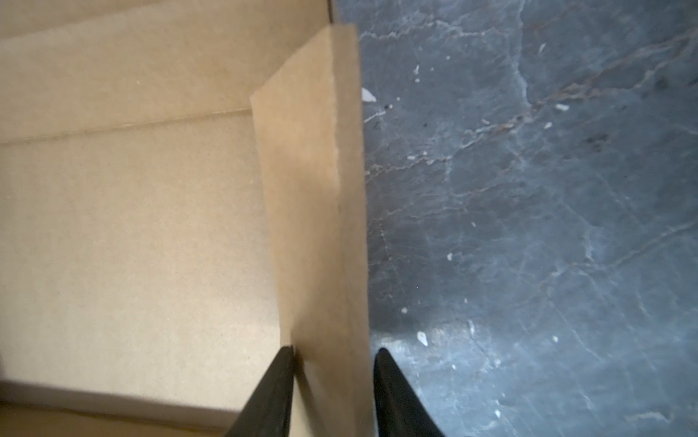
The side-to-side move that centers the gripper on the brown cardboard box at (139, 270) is 9cm to the left.
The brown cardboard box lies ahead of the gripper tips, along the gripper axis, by 3cm.
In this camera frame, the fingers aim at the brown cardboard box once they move up.
